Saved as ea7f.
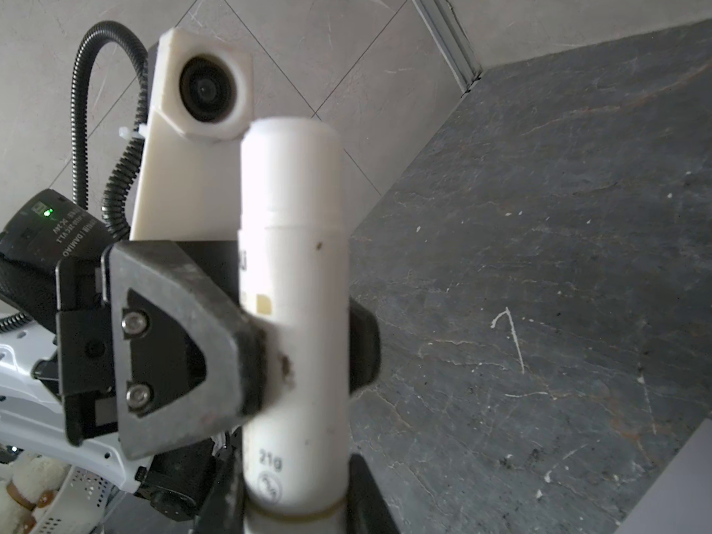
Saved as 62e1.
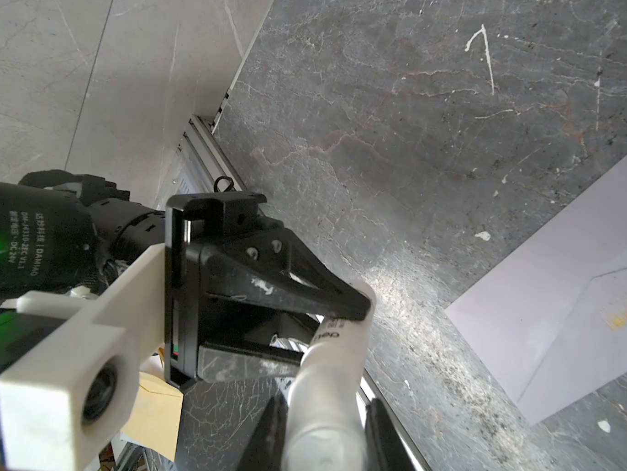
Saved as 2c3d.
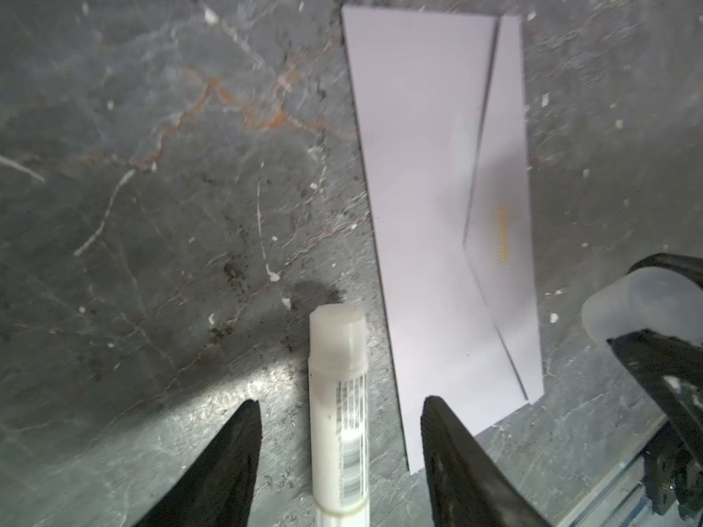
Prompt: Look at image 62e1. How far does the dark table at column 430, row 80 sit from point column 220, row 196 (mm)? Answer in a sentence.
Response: The vector from point column 220, row 196 to the dark table at column 430, row 80 has a length of 276 mm.

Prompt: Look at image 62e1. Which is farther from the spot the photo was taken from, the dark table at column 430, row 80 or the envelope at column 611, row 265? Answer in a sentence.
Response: Checking the dark table at column 430, row 80 against the envelope at column 611, row 265, the farther from the camera turns out to be the dark table.

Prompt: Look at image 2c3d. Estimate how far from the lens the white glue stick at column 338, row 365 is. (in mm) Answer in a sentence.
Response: Seen from the camera, the white glue stick at column 338, row 365 lies at a depth of 120 mm.

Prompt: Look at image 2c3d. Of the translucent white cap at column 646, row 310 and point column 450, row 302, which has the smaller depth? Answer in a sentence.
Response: Measured from the camera, the closer of the translucent white cap at column 646, row 310 and point column 450, row 302 is the translucent white cap at column 646, row 310.

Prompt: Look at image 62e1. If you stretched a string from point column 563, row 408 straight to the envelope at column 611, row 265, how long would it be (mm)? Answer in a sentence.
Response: The direct distance between point column 563, row 408 and the envelope at column 611, row 265 works out to 114 mm.

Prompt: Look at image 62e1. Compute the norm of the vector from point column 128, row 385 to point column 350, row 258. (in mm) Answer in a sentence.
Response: As the crow flies, point column 128, row 385 to point column 350, row 258 is 289 mm.

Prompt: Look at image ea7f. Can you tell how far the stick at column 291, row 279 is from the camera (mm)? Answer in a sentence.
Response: The camera's distance to the stick at column 291, row 279 comes out to 68 mm.

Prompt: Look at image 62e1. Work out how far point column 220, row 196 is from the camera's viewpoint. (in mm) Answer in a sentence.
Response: The photo places point column 220, row 196 at a depth of 167 mm.

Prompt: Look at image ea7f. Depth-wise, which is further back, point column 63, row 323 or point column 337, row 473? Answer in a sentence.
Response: Depth comparison of point column 63, row 323 and point column 337, row 473: the farther is point column 63, row 323.

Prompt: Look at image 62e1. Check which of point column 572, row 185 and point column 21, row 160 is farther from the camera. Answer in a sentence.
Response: As for point column 572, row 185 and point column 21, row 160, the farther away is point column 21, row 160.

